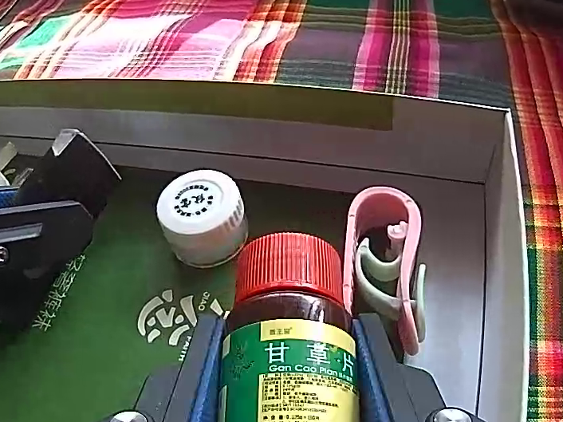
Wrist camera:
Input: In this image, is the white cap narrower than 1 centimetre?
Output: No.
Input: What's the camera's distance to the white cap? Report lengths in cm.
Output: Approximately 15.0 centimetres.
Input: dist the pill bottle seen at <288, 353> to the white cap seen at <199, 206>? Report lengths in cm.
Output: Approximately 6.7 centimetres.
